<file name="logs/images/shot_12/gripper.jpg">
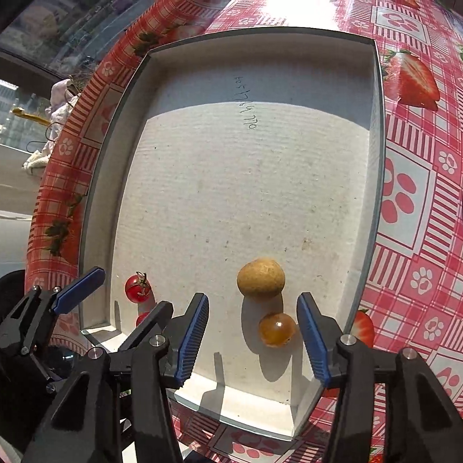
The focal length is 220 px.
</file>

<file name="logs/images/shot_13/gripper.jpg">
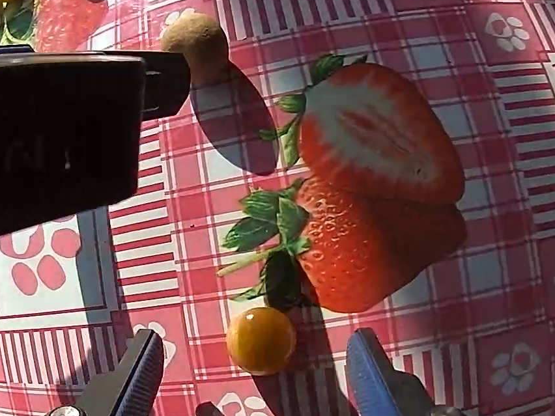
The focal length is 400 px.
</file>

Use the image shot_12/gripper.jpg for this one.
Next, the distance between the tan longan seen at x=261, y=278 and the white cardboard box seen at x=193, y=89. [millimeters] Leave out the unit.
172

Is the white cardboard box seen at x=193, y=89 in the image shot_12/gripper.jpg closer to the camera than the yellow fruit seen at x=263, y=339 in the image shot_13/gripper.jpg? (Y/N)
N

